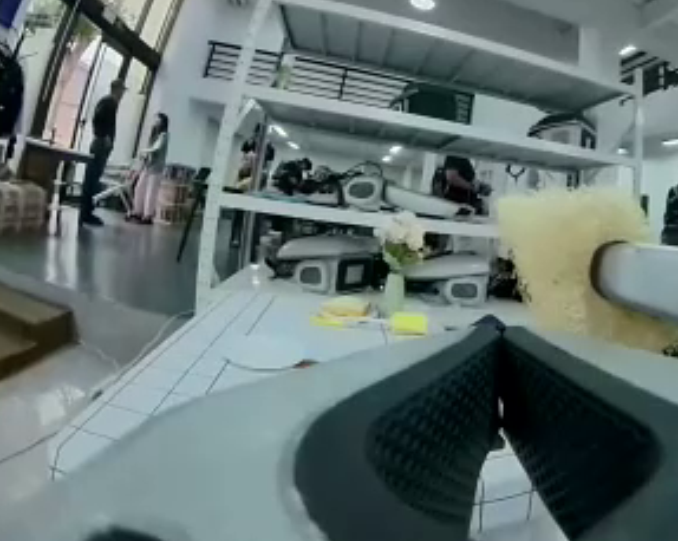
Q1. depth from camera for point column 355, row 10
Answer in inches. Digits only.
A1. 49.9

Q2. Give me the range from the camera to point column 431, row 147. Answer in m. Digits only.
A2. 1.900

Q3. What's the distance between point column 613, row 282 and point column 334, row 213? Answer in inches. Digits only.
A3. 52.9

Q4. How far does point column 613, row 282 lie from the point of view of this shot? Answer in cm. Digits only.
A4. 10.3

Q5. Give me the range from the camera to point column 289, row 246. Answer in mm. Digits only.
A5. 1754

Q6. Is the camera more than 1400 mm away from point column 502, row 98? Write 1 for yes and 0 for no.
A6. 1

